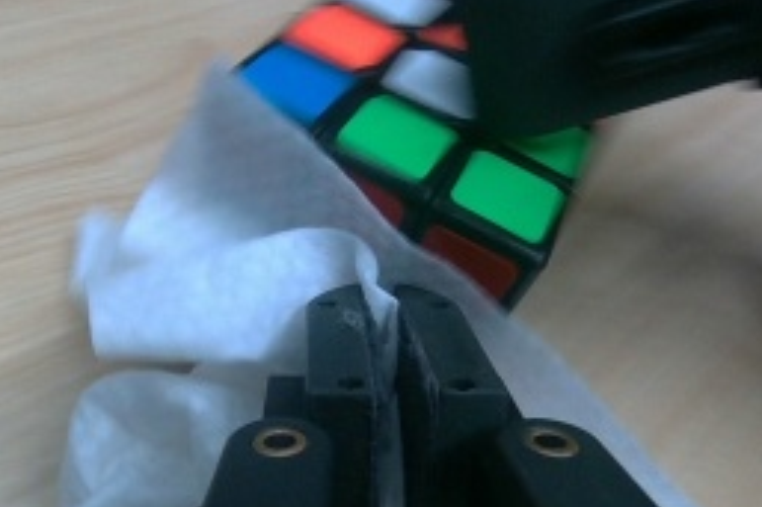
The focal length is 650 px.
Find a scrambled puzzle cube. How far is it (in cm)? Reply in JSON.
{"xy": [363, 75], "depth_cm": 10.7}
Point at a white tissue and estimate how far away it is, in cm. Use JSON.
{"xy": [253, 229], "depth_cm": 10.5}
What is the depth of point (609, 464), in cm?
6.6
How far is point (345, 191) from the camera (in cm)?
9.3
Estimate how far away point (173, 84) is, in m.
0.18
